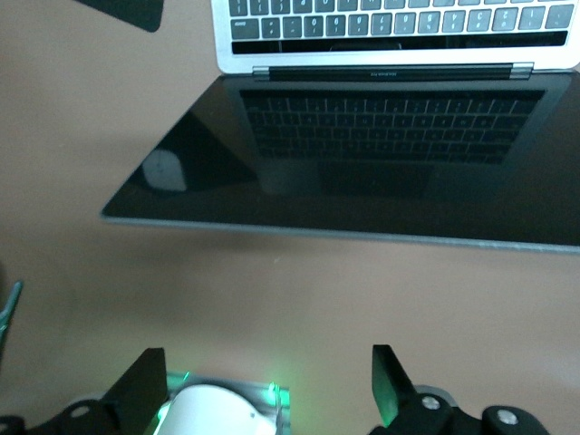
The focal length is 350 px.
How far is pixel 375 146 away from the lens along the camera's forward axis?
22.0 centimetres

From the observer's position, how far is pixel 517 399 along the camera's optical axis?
1.388ft

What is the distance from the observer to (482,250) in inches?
13.99

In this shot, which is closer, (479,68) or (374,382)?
(374,382)

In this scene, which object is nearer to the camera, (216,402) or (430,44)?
(430,44)

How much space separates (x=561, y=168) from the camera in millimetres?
188

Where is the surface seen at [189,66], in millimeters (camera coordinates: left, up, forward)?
(99, 149, 336)

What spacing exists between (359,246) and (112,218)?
25.8 centimetres

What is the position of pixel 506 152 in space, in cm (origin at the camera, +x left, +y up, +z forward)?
(-12.5, 4.0, 20.4)

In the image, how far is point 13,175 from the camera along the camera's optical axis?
1.406 feet

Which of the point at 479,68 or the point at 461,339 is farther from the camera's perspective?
the point at 461,339

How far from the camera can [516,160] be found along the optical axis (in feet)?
0.645

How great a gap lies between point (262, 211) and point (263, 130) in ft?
0.291

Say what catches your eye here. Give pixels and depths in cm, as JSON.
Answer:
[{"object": "open silver-grey laptop", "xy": [381, 136], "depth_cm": 22.8}]

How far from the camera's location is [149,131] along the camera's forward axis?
371 millimetres

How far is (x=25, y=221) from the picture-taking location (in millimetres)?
456

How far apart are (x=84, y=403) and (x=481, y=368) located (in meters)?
0.438

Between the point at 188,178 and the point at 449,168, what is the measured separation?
5.87 inches
